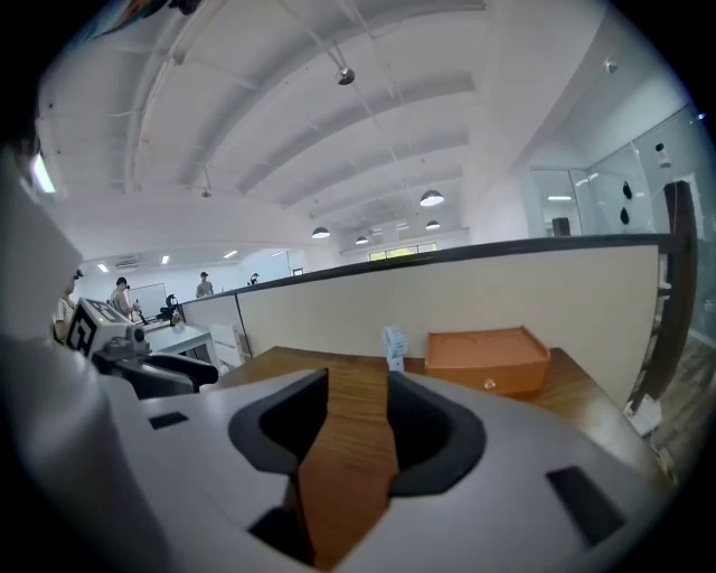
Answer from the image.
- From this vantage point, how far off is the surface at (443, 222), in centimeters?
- 524.0 cm.
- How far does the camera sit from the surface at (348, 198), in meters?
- 4.909 m.
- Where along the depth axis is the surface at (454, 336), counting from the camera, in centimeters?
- 37.2 cm.
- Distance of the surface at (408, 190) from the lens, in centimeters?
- 468.2 cm.
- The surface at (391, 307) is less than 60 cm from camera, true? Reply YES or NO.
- YES.
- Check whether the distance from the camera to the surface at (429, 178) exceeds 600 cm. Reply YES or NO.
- NO.
